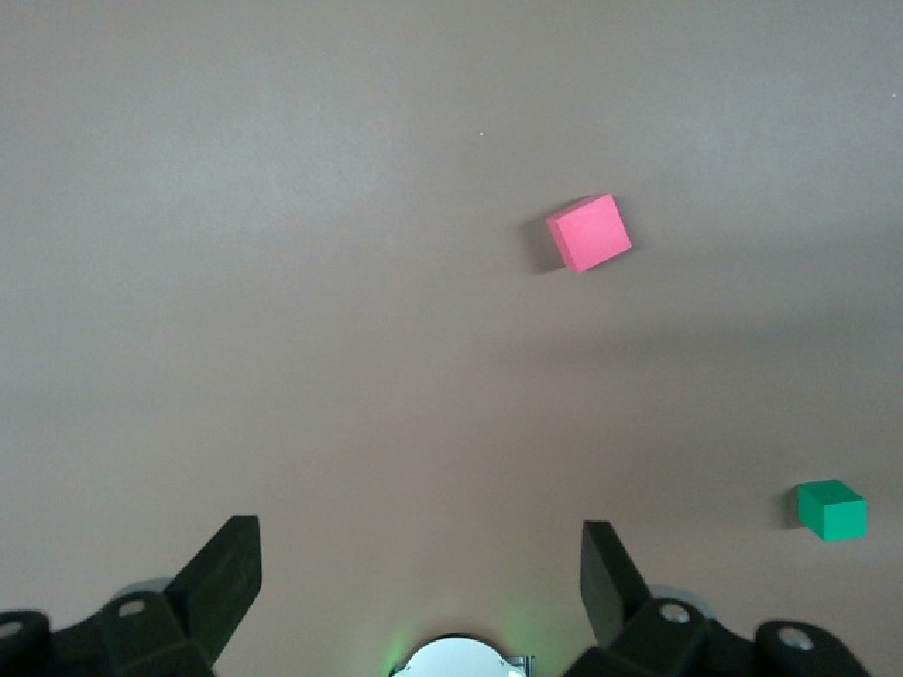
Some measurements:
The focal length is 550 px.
Operator: By how much, and which way, is the pink cube at pixel 590,236 off to the side of the gripper (cm)?
Robot: right by 14.4 centimetres
Operator: If the end effector travels 90 centimetres straight along where it's pointed, does it stop short of the pink cube at pixel 590,236? Yes or no?
Robot: no
